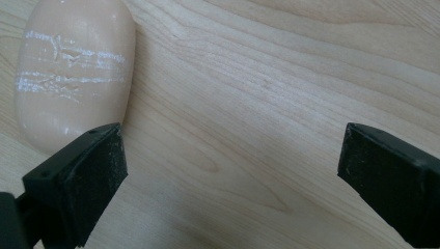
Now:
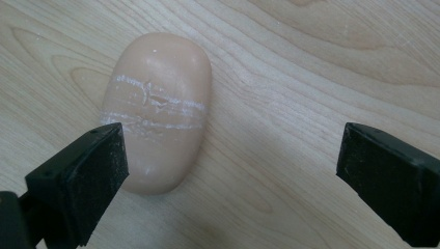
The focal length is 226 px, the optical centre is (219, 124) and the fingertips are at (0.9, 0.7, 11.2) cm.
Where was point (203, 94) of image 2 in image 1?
[122, 45]
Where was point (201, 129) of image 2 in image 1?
[124, 83]
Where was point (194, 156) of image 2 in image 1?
[121, 113]
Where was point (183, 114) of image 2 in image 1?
[99, 67]
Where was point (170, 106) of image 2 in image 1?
[84, 58]
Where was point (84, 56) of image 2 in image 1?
[5, 24]
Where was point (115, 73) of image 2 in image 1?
[25, 31]
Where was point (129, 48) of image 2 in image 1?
[38, 4]
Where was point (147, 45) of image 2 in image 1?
out of view
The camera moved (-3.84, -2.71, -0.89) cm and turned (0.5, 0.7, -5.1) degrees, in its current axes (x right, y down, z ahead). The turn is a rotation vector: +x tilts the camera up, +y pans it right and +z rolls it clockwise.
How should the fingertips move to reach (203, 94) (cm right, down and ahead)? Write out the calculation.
In image 1: (122, 45)
Lens distortion: small
With the camera's turn undone = (122, 45) rotated by (-0.5, -0.7, 5.1) degrees = (126, 38)
Shift in x = 126 - 203 = -77 px
Pixels from centre = 126 - 219 = -93 px
Depth = (focal length · move right - pixels from centre · move ahead) / shift = (226 · (-3.84) - (-93) · (-0.89)) / (-77) = (-867.84 - 82.77) / (-77) = -950.61 / (-77) = 12.3 cm
Right of the camera = (x - centre x) · depth / focal length = (203 - 219) · 12.3 / 226 = -0.9 cm
Down from the camera = (y - centre y) · depth / focal length = (94 - 124) · 12.3 / 226 = -1.6 cm
From the fingertips = (right, down, depth) - fingertips = (-0.9, -1.6, 12.3) - (0.9, 0.7, 11.2) = (-1.8, -2.3, 1.1) cm
If I closed now, would that point be between the fingertips? no
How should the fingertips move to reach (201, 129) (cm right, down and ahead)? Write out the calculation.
In image 1: (124, 83)
Lens distortion: small
With the camera's turn undone = (124, 83) rotated by (-0.5, -0.7, 5.1) degrees = (125, 76)
Shift in x = 125 - 201 = -76 px
Pixels from centre = 125 - 219 = -94 px
Depth = (focal length · move right - pixels from centre · move ahead) / shift = (226 · (-3.84) - (-94) · (-0.89)) / (-76) = (-867.84 - 83.66) / (-76) = -951.5 / (-76) = 12.5 cm
Right of the camera = (x - centre x) · depth / focal length = (201 - 219) · 12.5 / 226 = -1.0 cm
Down from the camera = (y - centre y) · depth / focal length = (129 - 124) · 12.5 / 226 = 0.3 cm
From the fingertips = (right, down, depth) - fingertips = (-1.0, 0.3, 12.5) - (0.9, 0.7, 11.2) = (-1.9, -0.4, 1.3) cm
If I closed now, would that point be between the fingertips? maybe
